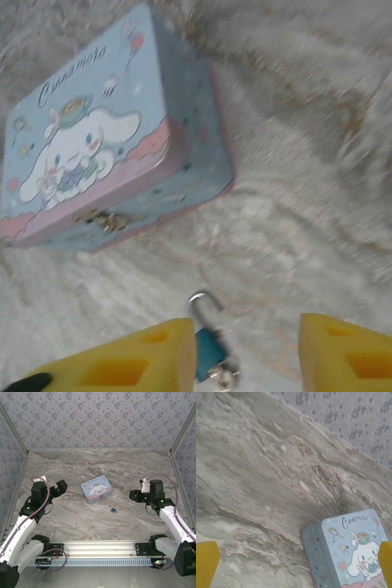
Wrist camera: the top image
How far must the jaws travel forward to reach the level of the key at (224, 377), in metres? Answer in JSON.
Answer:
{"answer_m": 0.087}
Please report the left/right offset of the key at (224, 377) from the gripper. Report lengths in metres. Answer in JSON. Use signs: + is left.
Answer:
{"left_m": 0.013}
